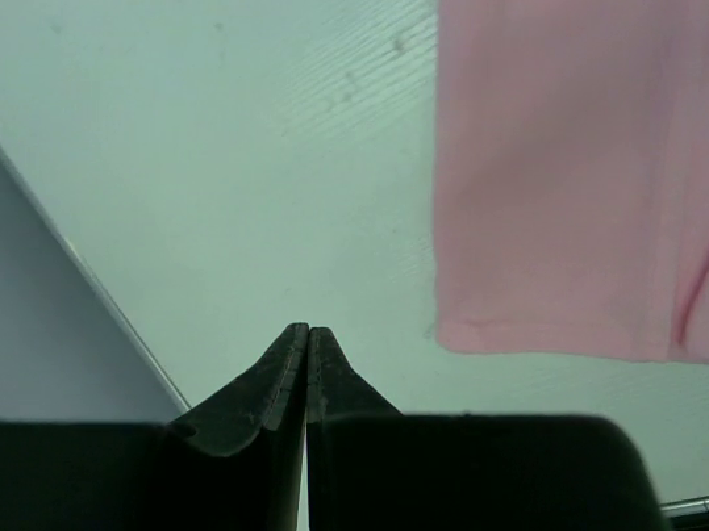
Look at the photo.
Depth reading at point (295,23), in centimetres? 28 centimetres.
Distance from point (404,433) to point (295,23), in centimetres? 28 centimetres.
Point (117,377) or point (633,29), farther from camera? Point (117,377).
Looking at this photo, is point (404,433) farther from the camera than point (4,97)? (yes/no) No.
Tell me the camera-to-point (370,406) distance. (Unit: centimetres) 9 centimetres.
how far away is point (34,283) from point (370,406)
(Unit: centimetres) 40 centimetres.
